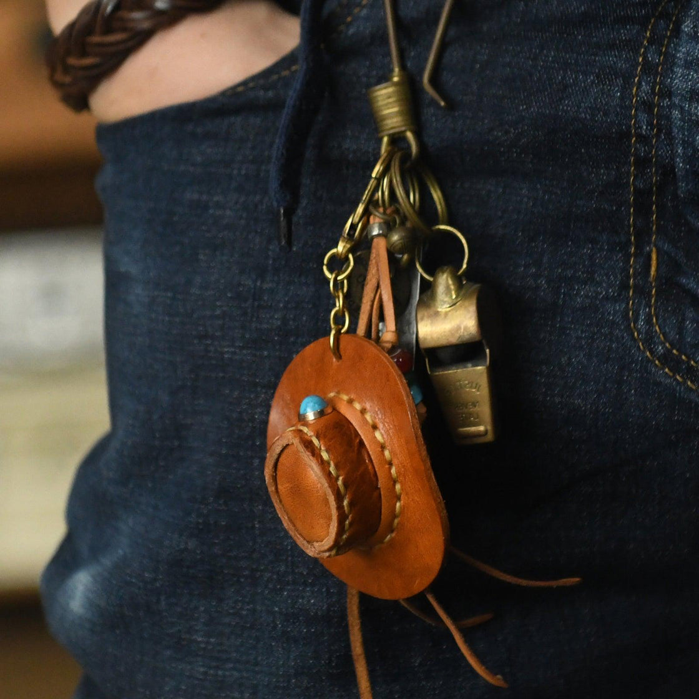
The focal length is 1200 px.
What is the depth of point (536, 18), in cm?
34.5
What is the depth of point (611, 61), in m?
0.344
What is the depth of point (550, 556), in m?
0.366
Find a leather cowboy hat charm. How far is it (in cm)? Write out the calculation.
Position in the image: (355, 469)
Opposite edges: (315, 343), (397, 597)
Span in the image = √((397 − 315)² + (597 − 343)²) = 267 px
True span ≈ 7.2 cm
Distance from the camera = focal length × true span / span in the image = 1200 × 7.2 / 267 = 32.4 cm
